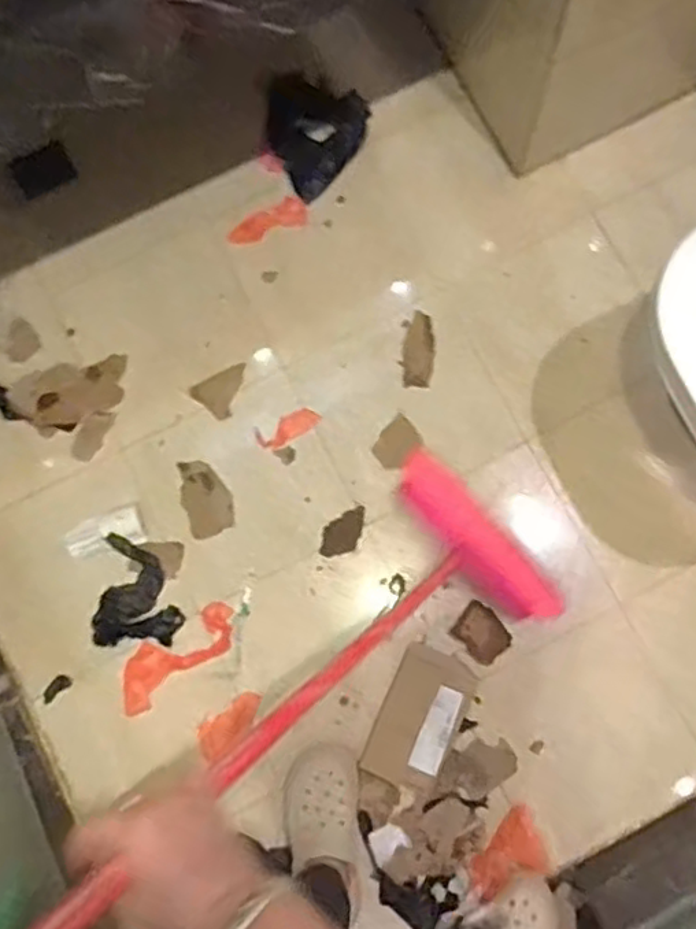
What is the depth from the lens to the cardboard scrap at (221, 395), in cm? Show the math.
Edge pixels: (189, 394), (246, 364)
Real size across the line of sight ≈ 10.9 cm
Size in the image = √((246 - 189)² + (394 - 364)²) = 64 px
Focal length ≈ 780 px
Depth = focal length × real size / size in the image = 780 × 10.9 / 64 = 132.8 cm
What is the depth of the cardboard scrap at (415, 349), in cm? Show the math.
Edge pixels: (423, 311), (414, 387)
Real size across the line of sight ≈ 13.1 cm
Size in the image = √((423 - 414)² + (387 - 311)²) = 77 px
Depth = focal length × real size / size in the image = 780 × 13.1 / 77 = 132.7 cm
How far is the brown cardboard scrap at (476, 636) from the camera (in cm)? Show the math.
Edge pixels: (462, 611), (502, 655)
Real size across the line of sight ≈ 9.4 cm
Size in the image = √((502 - 462)² + (655 - 611)²) = 59 px
Depth = focal length × real size / size in the image = 780 × 9.4 / 59 = 124.3 cm
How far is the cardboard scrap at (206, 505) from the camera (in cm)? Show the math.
Edge pixels: (193, 461), (218, 535)
Real size across the line of sight ≈ 12.9 cm
Size in the image = √((218 - 193)² + (535 - 461)²) = 78 px
Depth = focal length × real size / size in the image = 780 × 12.9 / 78 = 129.0 cm
